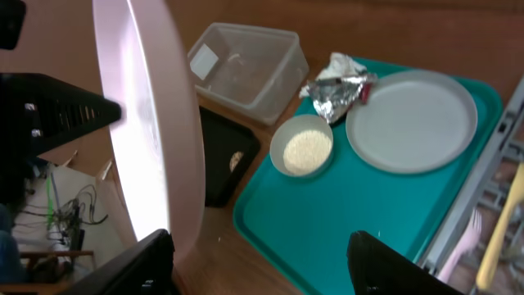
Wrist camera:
The lateral correction needed for the foil wrapper is to the right.
Looking down the gripper's axis, the fingertips are behind the foil wrapper by 41.5 centimeters.
The side offset from the fingertips to the yellow utensil works out to 29.6 centimeters to the right.
